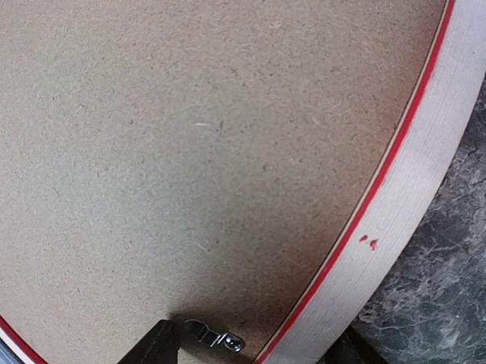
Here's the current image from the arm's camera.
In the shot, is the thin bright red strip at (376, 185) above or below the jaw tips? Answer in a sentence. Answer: In the shot, the thin bright red strip at (376, 185) is above the jaw tips.
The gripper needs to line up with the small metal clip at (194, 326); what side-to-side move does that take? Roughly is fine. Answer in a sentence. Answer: The lateral shift required before the jaws line up with the small metal clip at (194, 326) is 2 centimeters to the left.
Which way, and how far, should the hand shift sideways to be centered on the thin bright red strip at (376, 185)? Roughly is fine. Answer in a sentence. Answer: I need to move sideways to line up with the thin bright red strip at (376, 185), and the move is 3 centimeters to the right.
